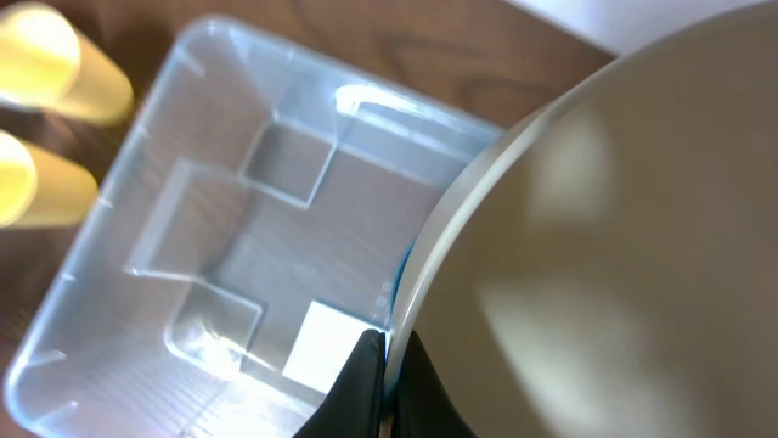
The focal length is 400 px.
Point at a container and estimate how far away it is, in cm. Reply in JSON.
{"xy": [289, 162], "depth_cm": 37.9}
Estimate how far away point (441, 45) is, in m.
0.388
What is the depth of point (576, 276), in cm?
13.3
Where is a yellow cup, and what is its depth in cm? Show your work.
Pixel: (82, 93)
Edges: (54, 109), (72, 29)
Size in pixels = √((72 − 54)² + (109 − 29)²) = 82 px
Actual size ≈ 6.6 cm
Distance = focal length × actual size / size in pixels = 400 × 6.6 / 82 = 32.2 cm
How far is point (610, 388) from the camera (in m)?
0.135
